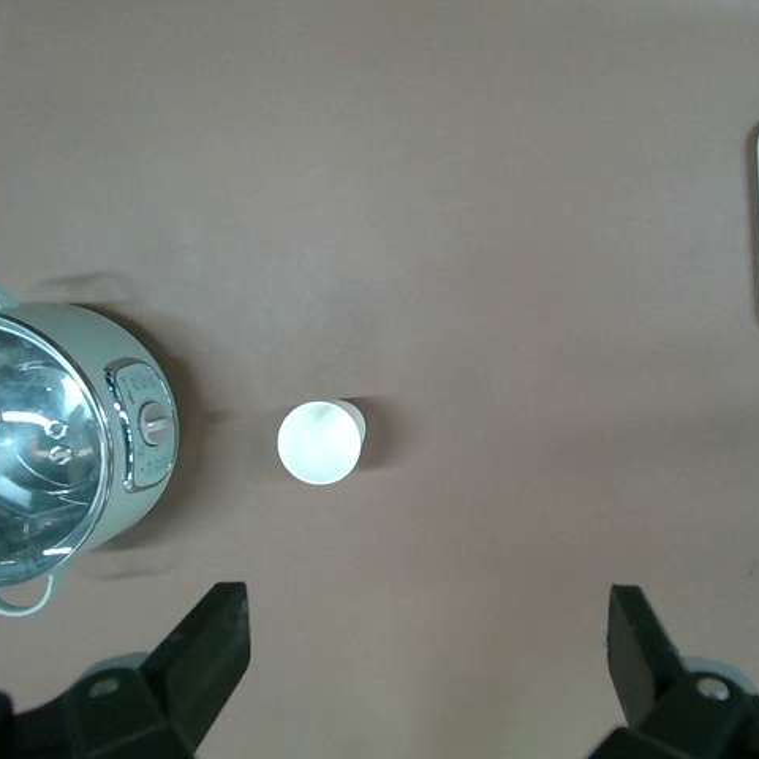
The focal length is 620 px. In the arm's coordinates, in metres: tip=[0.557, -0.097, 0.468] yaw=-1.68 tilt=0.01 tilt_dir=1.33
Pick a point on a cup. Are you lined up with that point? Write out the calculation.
Cup: pixel (323, 434)
Where the gripper would land: (464, 407)
Gap right in the image ≈ -0.129 m
Gap up in the image ≈ -0.014 m
Image right, in the arm's axes = (cos(yaw), sin(yaw)) = (cos(-1.68), sin(-1.68)) = (-0.109, -0.994)
Image up, in the arm's axes = (-sin(yaw), cos(yaw)) = (0.994, -0.109)
Move = gap right × image right + gap up × image up = -0.129 × (-0.109, -0.994) + (-0.014) × (0.994, -0.109) = (0.000, 0.130) m
Goal = tip + move = (0.557, -0.097) + (0.000, 0.130) = (0.557, 0.033) m
Distance to move = √(0.000² + 0.130²) = 0.130 m
Lined up (within 0.02 m)? 0.130 ≥ 0.02, so no
